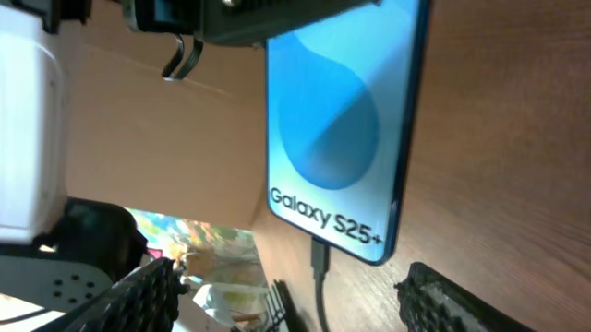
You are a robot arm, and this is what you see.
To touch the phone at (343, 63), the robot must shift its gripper twenty millimetres to the right, fifty-eight millimetres up and fifty-five millimetres forward.
